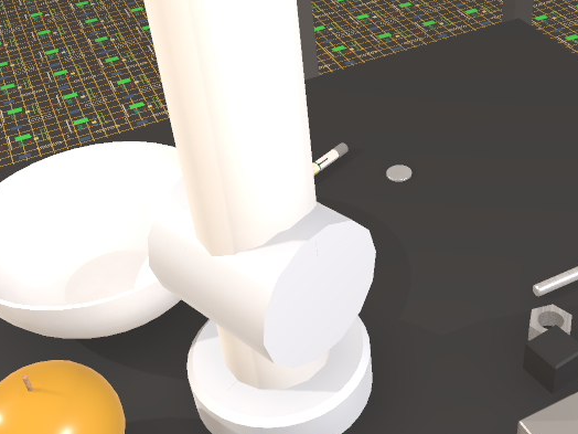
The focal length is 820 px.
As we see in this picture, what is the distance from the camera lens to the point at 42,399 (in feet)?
1.45

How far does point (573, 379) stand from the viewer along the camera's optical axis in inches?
19.38

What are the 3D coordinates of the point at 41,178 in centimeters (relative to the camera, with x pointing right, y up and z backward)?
(-18.4, 2.9, -63.1)

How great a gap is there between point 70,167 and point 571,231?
0.38 metres

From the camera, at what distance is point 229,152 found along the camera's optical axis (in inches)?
14.69

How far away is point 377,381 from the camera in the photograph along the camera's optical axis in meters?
0.51

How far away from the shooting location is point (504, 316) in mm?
543

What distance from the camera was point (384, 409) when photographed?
0.50 metres

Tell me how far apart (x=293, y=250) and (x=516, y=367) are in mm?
196

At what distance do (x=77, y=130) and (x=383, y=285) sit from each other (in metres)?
2.17

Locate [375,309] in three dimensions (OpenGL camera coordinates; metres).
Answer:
(0.059, -0.064, -0.562)

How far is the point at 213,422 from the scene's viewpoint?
480mm

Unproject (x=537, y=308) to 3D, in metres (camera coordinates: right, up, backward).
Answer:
(0.162, -0.060, -0.527)

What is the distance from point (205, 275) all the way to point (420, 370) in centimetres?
17.0

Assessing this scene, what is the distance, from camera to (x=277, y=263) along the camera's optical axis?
39.7 cm

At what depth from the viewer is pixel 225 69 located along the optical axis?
1.139ft
